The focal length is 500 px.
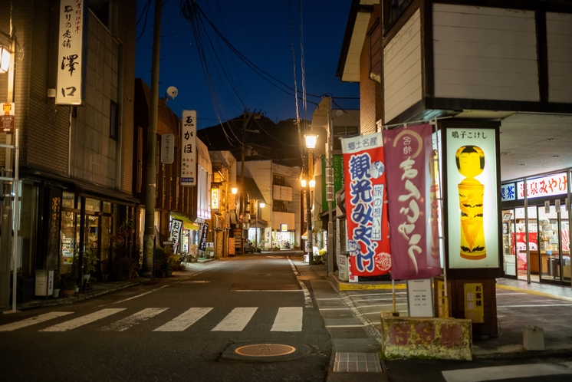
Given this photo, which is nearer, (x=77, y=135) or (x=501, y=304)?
(x=501, y=304)

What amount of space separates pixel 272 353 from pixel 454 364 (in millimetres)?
2693

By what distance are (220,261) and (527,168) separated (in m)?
29.2

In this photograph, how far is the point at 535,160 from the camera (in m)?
12.9

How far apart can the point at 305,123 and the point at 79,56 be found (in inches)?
718

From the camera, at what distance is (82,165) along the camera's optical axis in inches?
708

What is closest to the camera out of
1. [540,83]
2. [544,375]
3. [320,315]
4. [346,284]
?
[544,375]

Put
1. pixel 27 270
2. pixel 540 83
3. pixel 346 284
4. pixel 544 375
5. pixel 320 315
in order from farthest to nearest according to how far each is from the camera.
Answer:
pixel 346 284 > pixel 27 270 > pixel 320 315 > pixel 540 83 > pixel 544 375

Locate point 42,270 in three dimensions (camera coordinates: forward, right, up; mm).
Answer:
(13703, -6728, -2193)

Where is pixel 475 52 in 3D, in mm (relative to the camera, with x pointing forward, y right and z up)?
(7941, 3027, 2217)

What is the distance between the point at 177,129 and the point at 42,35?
1866 centimetres

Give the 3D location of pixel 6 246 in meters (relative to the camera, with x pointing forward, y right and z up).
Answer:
(12.09, -6.82, -1.36)

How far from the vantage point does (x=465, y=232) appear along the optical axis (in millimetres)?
8164

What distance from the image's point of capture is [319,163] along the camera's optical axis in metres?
35.6

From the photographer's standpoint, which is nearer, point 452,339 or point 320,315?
point 452,339

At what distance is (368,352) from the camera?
7793 mm

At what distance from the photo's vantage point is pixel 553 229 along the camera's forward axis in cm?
1638

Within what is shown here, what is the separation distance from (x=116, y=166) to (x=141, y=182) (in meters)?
4.55

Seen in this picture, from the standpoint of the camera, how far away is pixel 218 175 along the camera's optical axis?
47.5m

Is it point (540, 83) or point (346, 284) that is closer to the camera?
point (540, 83)

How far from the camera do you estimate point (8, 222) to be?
12.1 metres

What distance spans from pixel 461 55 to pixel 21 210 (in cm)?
1207

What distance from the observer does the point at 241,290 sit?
1706 cm
